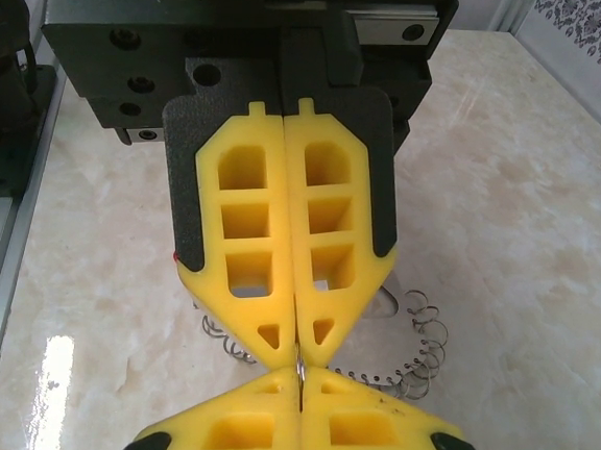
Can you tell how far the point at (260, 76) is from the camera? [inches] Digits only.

3.8

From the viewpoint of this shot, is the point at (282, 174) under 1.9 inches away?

No.

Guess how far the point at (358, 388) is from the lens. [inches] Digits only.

3.1

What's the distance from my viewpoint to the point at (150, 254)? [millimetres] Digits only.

344

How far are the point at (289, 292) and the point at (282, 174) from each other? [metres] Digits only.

0.027

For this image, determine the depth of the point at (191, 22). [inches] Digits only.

3.7

